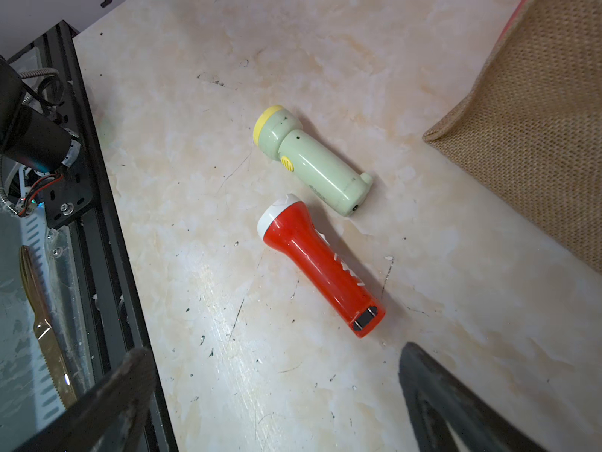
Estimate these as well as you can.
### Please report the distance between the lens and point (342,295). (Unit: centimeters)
19.4 cm

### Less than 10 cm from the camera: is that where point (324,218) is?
nope

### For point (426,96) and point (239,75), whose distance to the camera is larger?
point (239,75)

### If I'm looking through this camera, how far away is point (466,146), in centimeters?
23.1 cm

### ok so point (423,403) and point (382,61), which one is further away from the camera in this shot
point (382,61)

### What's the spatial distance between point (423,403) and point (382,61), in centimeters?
30.6 cm

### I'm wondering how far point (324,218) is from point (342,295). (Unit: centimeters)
7.9 cm

